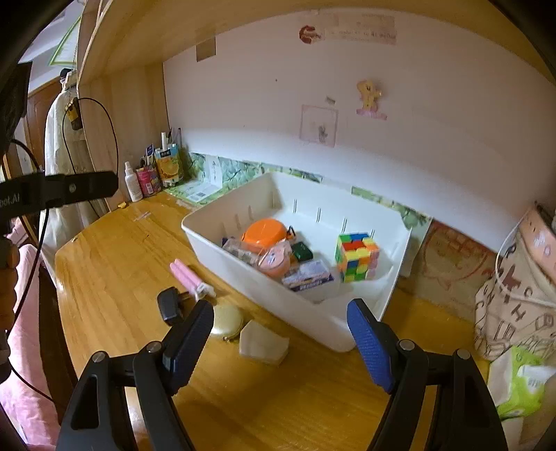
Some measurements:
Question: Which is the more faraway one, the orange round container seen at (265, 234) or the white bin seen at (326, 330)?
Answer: The orange round container sits farther back.

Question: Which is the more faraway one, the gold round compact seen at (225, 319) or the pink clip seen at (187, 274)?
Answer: The pink clip sits farther back.

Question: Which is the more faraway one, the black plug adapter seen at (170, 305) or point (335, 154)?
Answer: Point (335, 154) sits farther back.

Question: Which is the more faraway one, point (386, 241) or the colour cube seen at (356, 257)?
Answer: Point (386, 241) sits farther back.

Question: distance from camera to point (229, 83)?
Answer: Around 37.4 centimetres.

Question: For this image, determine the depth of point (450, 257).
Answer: I'd say 30.5 centimetres.

